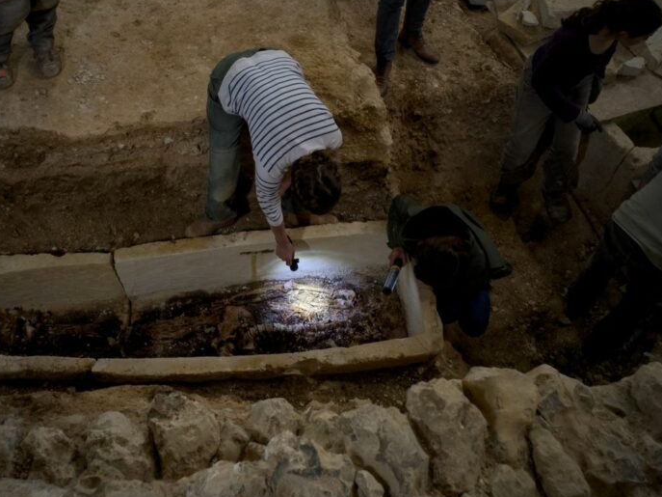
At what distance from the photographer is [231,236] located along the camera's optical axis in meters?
3.26

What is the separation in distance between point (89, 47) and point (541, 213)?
3571mm

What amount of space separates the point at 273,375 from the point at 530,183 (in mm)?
2577

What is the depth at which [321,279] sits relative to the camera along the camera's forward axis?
3.73 meters

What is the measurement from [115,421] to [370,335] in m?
1.81

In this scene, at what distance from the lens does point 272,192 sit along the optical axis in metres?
2.55

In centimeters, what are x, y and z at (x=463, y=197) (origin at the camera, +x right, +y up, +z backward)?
(101, 39, -408)

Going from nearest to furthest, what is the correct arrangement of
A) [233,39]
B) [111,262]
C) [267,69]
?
[267,69] → [111,262] → [233,39]

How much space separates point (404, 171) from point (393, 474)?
249 centimetres

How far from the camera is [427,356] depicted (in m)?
2.97

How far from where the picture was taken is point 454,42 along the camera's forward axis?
456 centimetres

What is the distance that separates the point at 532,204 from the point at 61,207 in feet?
11.3

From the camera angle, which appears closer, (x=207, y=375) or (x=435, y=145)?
(x=207, y=375)

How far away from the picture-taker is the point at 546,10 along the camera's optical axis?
4.24 metres

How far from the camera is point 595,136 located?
3.76 meters

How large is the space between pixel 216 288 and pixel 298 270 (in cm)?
59

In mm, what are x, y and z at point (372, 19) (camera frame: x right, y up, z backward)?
(353, 1976, -4518)

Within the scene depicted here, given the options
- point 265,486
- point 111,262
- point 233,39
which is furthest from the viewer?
point 233,39

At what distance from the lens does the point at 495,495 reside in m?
2.07

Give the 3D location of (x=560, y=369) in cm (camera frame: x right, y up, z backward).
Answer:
(147, -77, -348)

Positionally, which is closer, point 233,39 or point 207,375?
point 207,375

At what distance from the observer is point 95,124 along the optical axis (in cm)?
341
